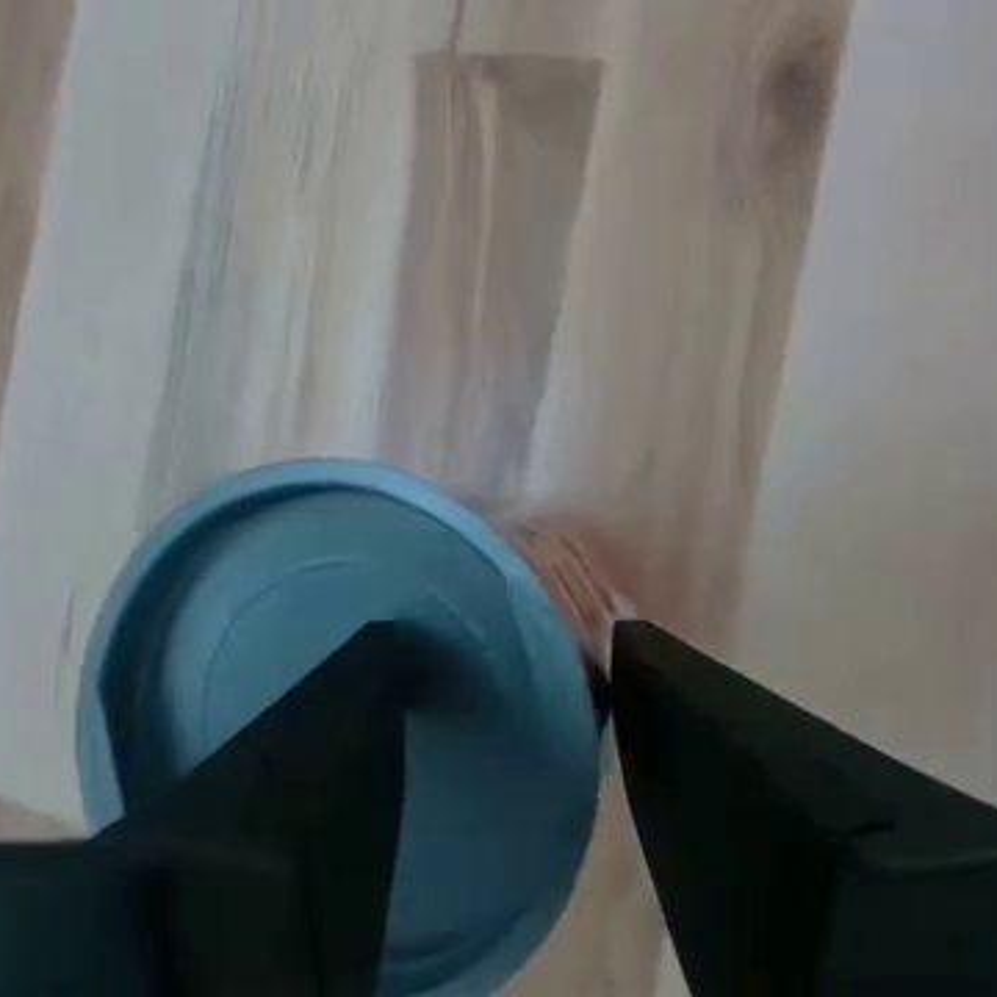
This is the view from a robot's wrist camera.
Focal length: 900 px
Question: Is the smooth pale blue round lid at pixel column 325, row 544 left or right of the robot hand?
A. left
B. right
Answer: A

